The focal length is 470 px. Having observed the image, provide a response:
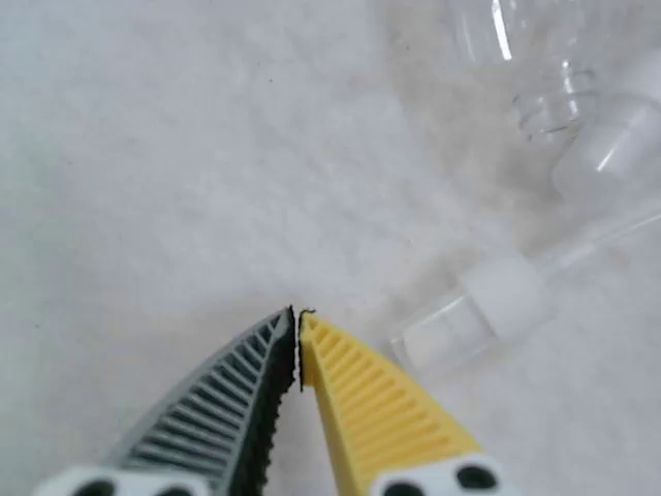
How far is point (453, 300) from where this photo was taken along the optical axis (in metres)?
0.136

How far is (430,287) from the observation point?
138 millimetres

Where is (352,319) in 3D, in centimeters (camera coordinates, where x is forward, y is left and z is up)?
(14.2, -0.6, -2.1)

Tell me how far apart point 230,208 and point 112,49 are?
0.078 metres

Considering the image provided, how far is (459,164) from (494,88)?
0.026 meters

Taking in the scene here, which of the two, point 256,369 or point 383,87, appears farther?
point 383,87

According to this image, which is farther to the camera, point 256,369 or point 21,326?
point 21,326

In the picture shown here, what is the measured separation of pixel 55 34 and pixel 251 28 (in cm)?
7.9

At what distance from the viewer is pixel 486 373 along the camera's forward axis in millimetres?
133

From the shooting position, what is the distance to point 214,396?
9.5 cm

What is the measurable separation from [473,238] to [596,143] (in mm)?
43

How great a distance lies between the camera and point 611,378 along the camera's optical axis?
128 mm

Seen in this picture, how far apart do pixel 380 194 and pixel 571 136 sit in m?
0.059

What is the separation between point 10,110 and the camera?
6.92 inches

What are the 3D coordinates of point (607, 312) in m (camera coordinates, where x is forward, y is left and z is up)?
(0.130, -0.076, -0.017)

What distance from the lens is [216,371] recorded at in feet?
0.338

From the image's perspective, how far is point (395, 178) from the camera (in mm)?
146

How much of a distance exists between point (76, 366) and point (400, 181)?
0.402 feet

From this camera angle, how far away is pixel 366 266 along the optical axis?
0.144 meters

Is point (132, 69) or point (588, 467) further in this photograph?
point (132, 69)

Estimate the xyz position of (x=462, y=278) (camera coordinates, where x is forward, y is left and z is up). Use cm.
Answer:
(13.6, -3.8, -0.8)
